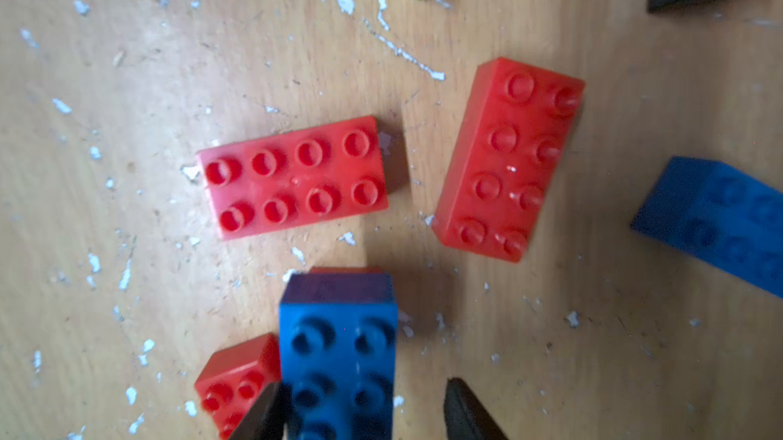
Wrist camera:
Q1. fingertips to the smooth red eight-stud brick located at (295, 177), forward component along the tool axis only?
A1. 1.8 inches

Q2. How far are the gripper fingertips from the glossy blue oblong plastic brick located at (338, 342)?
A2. 0.8 inches

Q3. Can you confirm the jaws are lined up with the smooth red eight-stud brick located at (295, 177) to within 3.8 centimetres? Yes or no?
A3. No

